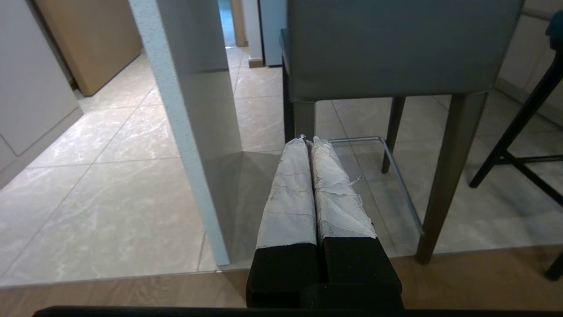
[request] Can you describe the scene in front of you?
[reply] I'm looking across an indoor room with pale, shiny floor tiles and a wood-look floor closest to me. A grey seat with dark legs and a metal rail stands just beyond my white-wrapped gripper fingers, beside a pale upright panel. There are light cabinet fronts on the left and part of another dark-legged seat on the right.
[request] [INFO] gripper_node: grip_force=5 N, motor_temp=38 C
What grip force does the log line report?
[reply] 5 N
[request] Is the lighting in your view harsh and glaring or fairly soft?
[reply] Fairly soft
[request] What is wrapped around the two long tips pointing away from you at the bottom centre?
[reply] Frayed white tape or cloth
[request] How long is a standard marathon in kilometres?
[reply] About 42.2 kilometres
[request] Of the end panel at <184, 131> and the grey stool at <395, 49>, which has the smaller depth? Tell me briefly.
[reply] That would be the grey stool.
